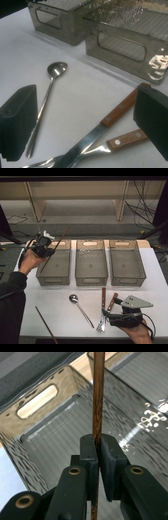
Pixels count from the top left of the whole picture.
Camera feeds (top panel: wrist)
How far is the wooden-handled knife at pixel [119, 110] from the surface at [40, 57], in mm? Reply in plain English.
Straight-line distance, the wooden-handled knife at pixel [119, 110] to the surface at [40, 57]: 199 millimetres.

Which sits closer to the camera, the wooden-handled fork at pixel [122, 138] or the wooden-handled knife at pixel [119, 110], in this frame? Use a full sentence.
From the camera's viewpoint, the closer of the wooden-handled fork at pixel [122, 138] and the wooden-handled knife at pixel [119, 110] is the wooden-handled fork.

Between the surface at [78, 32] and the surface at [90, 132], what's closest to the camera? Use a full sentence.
Between the surface at [78, 32] and the surface at [90, 132], the lens is nearest to the surface at [90, 132].

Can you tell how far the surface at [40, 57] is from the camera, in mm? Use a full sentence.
The surface at [40, 57] sits 315 millimetres from the camera.

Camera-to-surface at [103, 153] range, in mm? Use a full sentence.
From the viewpoint of this photo, the surface at [103, 153] is 175 millimetres away.

